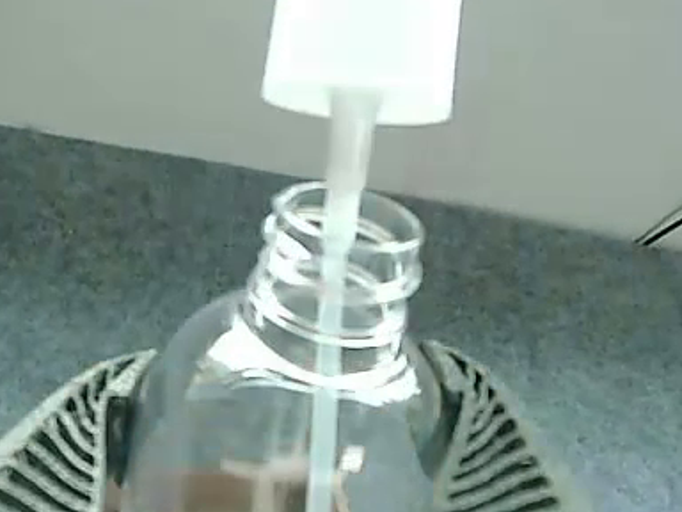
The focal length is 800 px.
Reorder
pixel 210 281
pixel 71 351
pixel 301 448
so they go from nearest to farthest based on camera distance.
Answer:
pixel 301 448 → pixel 71 351 → pixel 210 281

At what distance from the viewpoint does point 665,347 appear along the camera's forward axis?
52.8 cm

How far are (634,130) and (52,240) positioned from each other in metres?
0.338

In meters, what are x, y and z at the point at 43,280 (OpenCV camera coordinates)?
(-0.155, 0.013, 0.408)

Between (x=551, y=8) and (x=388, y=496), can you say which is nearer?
(x=388, y=496)

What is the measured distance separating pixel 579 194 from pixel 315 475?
18.28 inches

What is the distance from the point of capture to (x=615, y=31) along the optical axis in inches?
16.34

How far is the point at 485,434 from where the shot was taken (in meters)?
0.104

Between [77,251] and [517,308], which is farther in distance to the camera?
[517,308]

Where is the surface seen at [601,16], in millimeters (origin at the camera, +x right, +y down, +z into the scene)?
(129, -120, 407)

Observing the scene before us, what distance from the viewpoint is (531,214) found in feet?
1.792

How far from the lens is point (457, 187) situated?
20.42 inches

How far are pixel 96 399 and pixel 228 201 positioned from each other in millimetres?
374

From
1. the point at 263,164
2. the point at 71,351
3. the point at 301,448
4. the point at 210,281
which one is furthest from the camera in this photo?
the point at 263,164

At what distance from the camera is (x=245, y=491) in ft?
0.327

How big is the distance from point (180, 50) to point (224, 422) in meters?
0.344

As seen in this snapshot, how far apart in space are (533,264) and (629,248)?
3.31 inches

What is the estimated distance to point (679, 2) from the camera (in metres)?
0.401

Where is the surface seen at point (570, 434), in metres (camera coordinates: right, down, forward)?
(0.129, 0.100, 0.467)

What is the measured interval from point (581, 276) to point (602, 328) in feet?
0.122

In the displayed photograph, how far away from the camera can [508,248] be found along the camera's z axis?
0.531 metres

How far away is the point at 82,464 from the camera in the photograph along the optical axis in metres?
0.095

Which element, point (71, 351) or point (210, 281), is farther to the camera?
point (210, 281)
